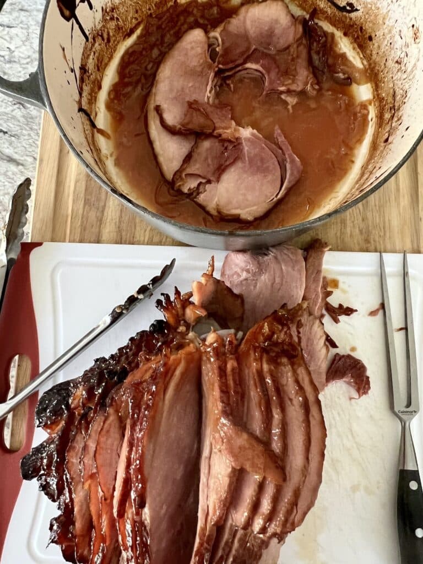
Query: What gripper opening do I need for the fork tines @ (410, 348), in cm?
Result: 2.1 cm.
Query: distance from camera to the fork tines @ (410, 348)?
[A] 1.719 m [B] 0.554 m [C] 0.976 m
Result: B
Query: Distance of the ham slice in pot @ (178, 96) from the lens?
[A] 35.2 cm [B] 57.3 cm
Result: B
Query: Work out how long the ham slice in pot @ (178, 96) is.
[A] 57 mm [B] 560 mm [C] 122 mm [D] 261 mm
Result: C
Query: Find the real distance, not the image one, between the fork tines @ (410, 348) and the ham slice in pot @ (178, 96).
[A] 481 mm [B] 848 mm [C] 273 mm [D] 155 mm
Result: C
